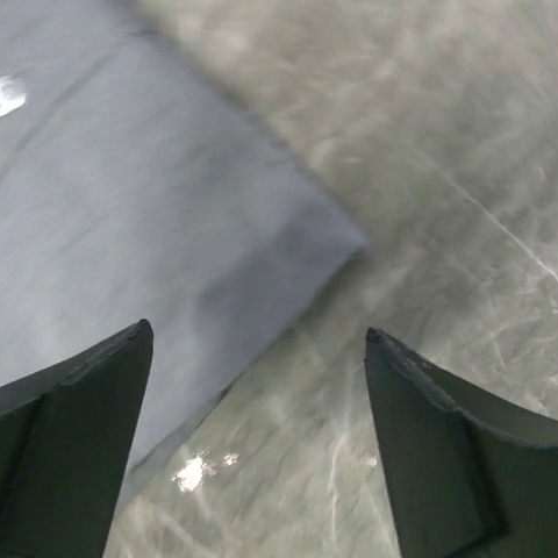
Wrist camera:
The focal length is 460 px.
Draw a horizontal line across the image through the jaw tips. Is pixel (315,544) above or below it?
Below.
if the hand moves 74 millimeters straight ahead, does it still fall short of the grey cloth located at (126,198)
No.
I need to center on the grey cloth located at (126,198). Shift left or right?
Left.
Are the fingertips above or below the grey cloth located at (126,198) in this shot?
Below.
